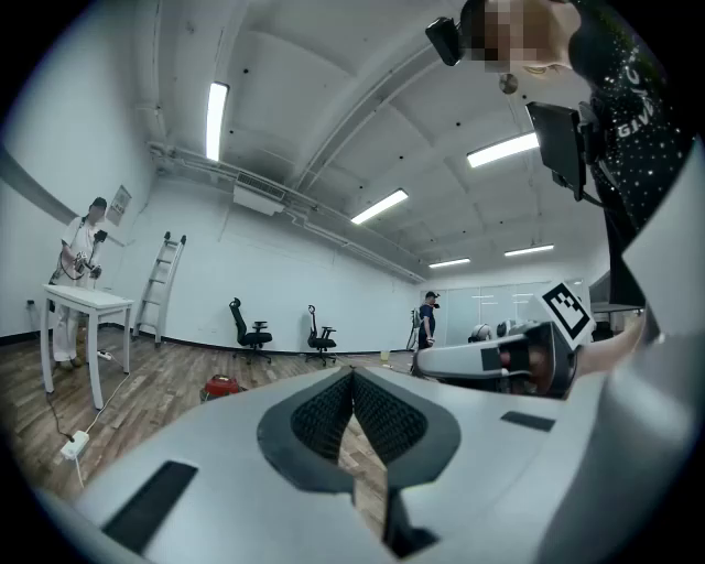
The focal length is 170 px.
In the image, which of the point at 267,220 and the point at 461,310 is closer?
the point at 267,220

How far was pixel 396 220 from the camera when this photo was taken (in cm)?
455.3

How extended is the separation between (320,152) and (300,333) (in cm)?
370.7

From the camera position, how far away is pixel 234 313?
261.9 centimetres

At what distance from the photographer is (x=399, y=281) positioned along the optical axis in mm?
6126

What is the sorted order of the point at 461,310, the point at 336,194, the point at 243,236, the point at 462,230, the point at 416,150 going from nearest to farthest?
the point at 416,150 → the point at 243,236 → the point at 336,194 → the point at 462,230 → the point at 461,310

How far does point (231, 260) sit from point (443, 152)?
4.517 meters

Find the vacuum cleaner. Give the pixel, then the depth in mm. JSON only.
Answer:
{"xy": [223, 387], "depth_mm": 881}

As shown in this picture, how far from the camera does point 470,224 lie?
3.944 metres

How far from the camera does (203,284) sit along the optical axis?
2.619m

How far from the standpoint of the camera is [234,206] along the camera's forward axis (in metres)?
3.022

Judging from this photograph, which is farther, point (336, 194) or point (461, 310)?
point (461, 310)

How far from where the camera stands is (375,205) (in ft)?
8.894

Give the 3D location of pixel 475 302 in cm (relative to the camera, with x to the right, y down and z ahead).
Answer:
(408.5, 66.9, 479.1)

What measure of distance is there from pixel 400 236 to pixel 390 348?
3.911 meters

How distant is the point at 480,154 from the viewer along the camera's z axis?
4.748 feet

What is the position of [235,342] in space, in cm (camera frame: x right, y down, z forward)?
(-240.9, 122.9, 290.0)

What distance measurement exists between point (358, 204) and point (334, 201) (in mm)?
623
